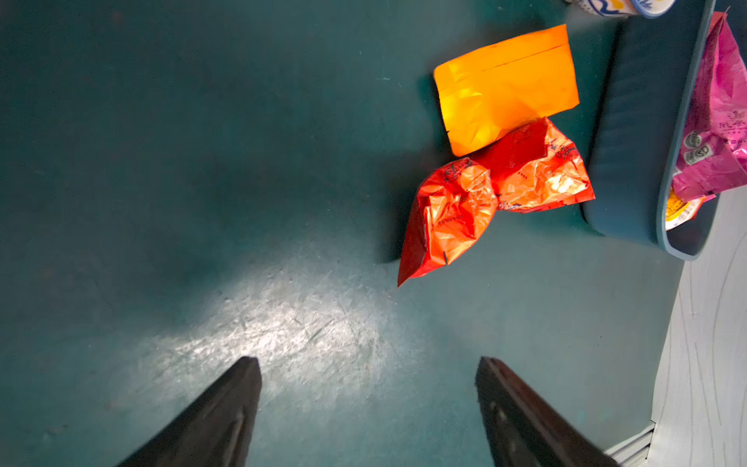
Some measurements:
How far left or right should I steer the arm to line up with the orange tea bag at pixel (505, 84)? Give it in inches.

3.5 right

How far ahead of the fingertips is the orange tea bag, measured along the gripper's pointing direction? Give it in inches.

5.2

